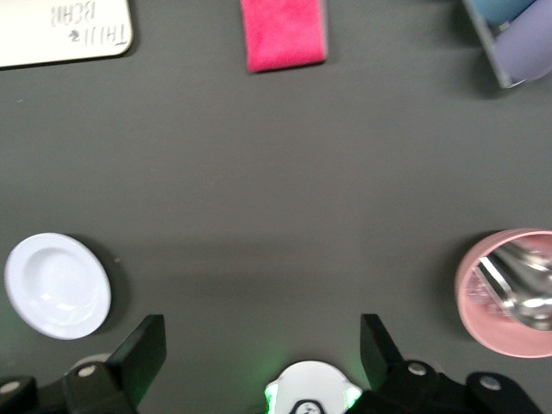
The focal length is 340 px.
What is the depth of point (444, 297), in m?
0.573
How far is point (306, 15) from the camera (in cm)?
47.9
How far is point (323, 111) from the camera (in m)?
0.528
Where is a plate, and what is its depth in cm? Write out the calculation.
Position in the image: (58, 285)
Edge pixels: (17, 245), (99, 327)
Span in the image = √((99 - 17)² + (327 - 245)²) = 116 px
Real span ≈ 22.8 cm
Depth = focal length × real span / span in the image = 340 × 22.8 / 116 = 66.8 cm
